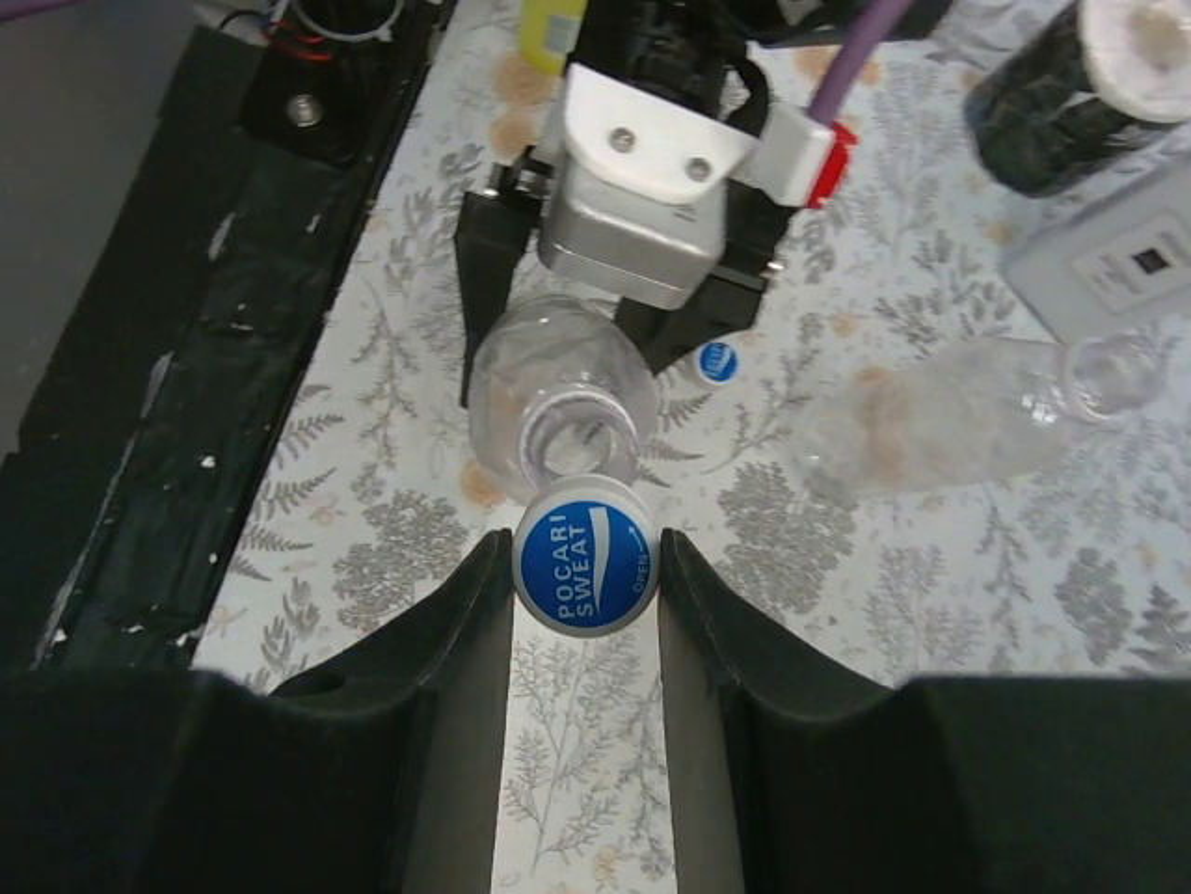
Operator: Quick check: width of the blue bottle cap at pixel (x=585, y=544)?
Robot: Something like 2.6 centimetres.
